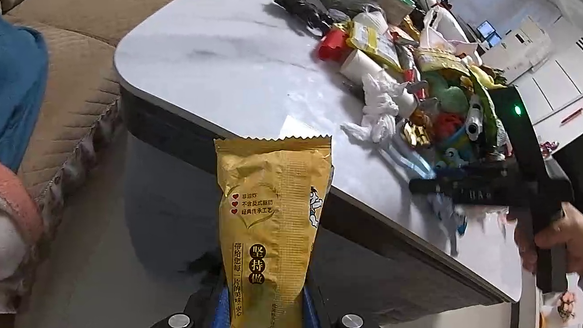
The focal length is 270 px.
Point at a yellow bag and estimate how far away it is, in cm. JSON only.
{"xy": [273, 183], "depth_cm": 10.2}
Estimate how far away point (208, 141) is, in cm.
21.7
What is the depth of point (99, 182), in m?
0.793
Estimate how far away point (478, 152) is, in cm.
29.3
